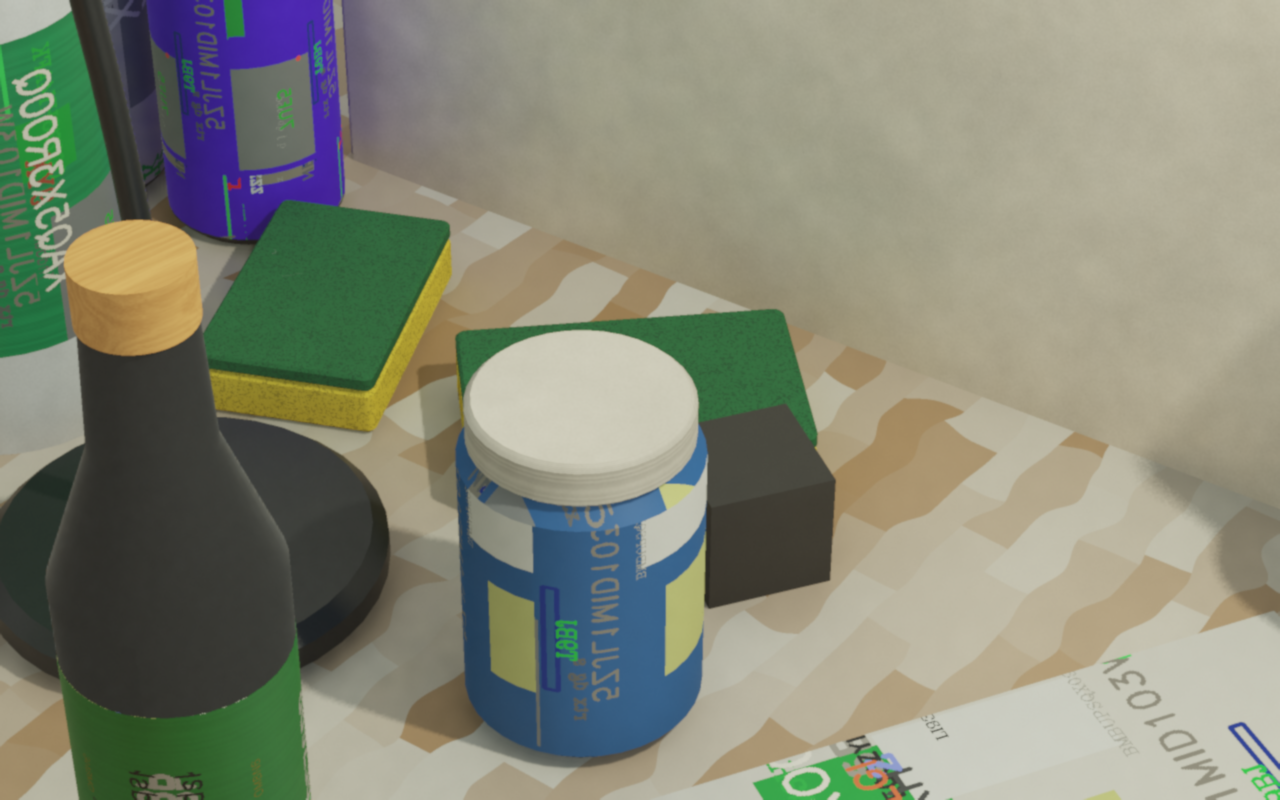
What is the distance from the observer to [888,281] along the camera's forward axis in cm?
101.0

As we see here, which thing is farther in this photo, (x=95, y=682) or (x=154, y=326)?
(x=95, y=682)

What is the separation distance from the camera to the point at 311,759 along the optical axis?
87.1cm

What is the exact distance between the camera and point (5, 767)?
0.868 meters

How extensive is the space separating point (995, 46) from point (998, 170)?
0.148ft

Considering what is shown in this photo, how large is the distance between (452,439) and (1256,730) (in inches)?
11.22

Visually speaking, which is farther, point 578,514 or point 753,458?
point 753,458

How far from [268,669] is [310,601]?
17.3 cm

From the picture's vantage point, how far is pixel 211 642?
0.708m

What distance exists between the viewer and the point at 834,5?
0.961m

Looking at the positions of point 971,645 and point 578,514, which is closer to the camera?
point 578,514

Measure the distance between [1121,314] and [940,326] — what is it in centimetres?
7.2

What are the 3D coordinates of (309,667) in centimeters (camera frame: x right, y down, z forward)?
(-10.1, 8.2, 90.3)

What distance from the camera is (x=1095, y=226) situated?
0.948m

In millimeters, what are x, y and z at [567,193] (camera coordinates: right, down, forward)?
(-26, -75, 1076)

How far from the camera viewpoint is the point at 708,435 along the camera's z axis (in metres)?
0.929

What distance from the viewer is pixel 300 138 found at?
3.484 feet

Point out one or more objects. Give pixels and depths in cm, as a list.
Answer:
- block (764, 507): 90.8 cm
- bottle (166, 553): 69.8 cm
